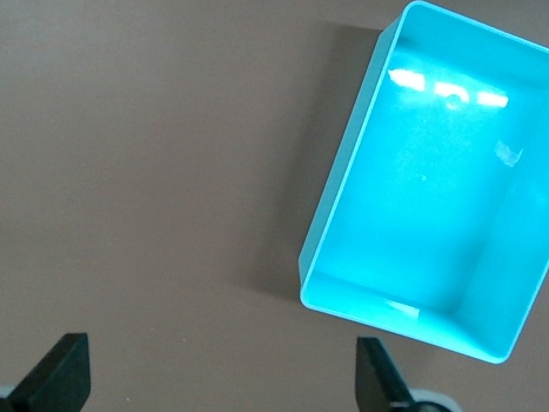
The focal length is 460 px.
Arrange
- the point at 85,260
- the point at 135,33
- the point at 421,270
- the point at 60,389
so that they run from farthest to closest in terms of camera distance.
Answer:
1. the point at 421,270
2. the point at 85,260
3. the point at 135,33
4. the point at 60,389

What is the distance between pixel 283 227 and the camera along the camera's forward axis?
55.8 cm

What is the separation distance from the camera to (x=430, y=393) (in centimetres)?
60.0

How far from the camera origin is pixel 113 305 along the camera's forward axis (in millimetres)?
560

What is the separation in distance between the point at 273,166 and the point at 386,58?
17.9 cm

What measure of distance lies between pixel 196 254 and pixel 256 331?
12.5 centimetres

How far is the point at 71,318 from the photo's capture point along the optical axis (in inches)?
22.02

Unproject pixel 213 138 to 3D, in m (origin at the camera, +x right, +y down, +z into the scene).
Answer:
(-0.072, -0.079, 0.529)

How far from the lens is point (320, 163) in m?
0.55

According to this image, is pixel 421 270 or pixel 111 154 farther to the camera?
pixel 421 270

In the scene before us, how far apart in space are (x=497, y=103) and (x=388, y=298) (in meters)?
0.27

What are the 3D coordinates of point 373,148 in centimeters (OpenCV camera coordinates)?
(11.8, -6.9, 54.7)

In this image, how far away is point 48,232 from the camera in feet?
1.75

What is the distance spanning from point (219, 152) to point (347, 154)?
5.99 inches

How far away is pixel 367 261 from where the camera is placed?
57.5cm

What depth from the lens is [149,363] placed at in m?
0.58

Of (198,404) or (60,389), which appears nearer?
(60,389)
